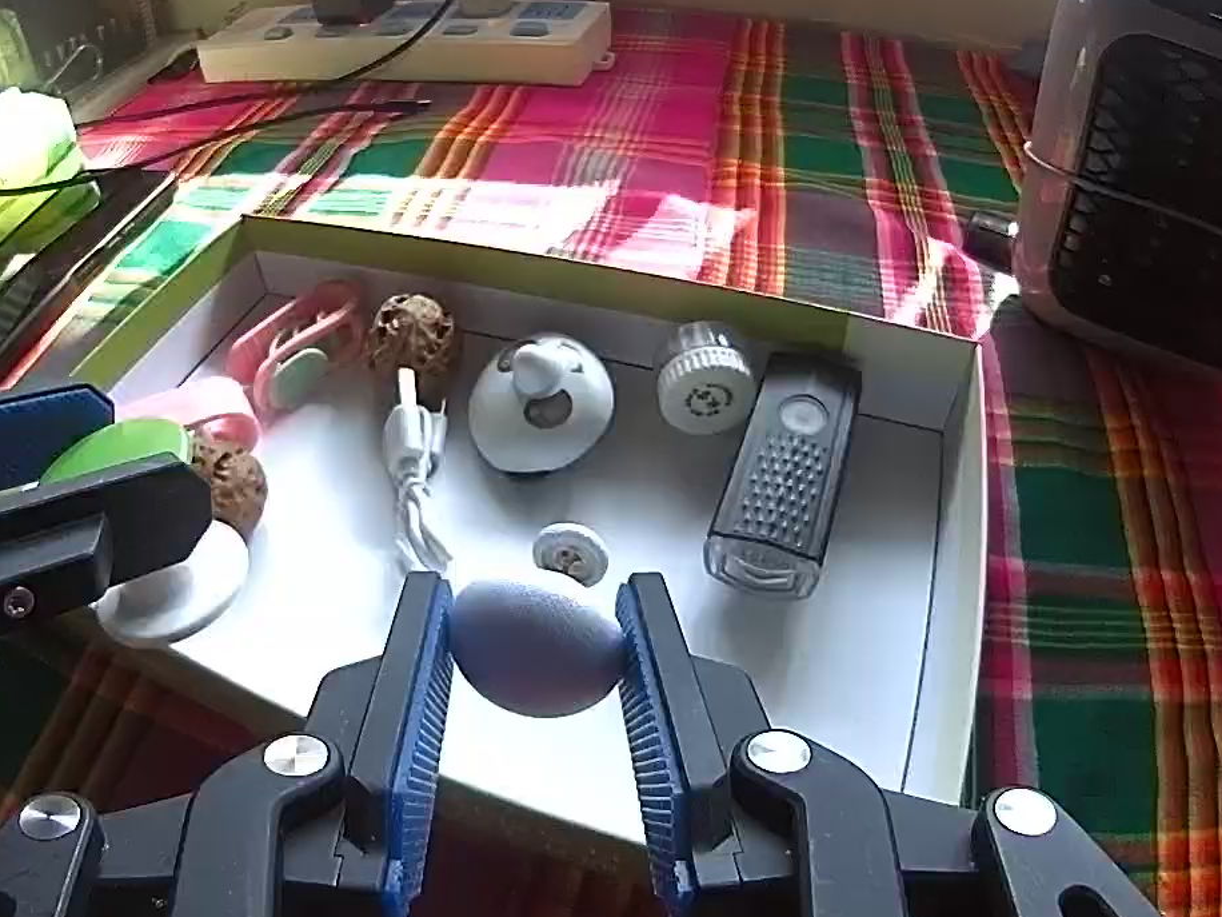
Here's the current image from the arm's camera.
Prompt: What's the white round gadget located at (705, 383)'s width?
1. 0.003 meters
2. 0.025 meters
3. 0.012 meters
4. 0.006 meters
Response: 2. 0.025 meters

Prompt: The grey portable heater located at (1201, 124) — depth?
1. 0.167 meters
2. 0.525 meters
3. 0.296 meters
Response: 1. 0.167 meters

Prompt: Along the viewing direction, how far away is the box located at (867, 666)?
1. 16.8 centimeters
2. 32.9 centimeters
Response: 1. 16.8 centimeters

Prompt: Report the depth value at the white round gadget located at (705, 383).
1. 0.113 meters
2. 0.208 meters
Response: 2. 0.208 meters

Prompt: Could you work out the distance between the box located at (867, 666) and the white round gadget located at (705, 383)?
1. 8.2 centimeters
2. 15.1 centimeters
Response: 1. 8.2 centimeters

